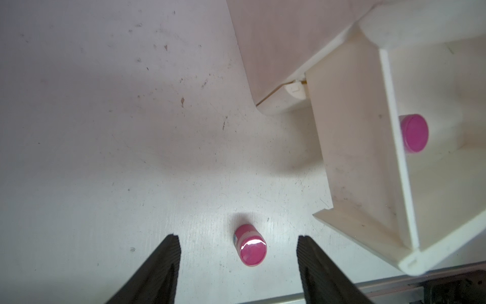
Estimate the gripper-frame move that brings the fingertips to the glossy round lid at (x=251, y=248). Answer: Right 0.009 m, down 0.093 m, forward 0.063 m.
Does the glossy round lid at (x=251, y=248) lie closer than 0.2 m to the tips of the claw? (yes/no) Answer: Yes.
